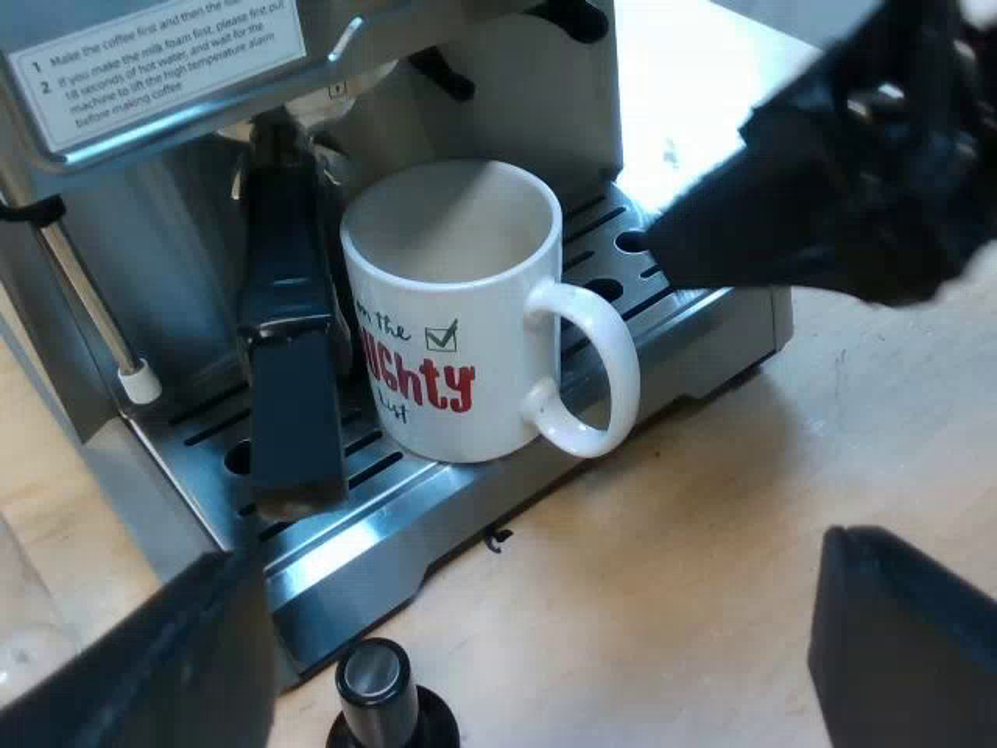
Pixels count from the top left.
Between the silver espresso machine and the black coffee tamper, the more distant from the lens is the silver espresso machine.
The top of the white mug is 0.149 m above the tabletop.
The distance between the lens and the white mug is 0.393 m.
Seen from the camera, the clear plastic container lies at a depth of 0.359 m.
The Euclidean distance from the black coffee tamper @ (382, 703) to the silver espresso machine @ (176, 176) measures 0.203 m.
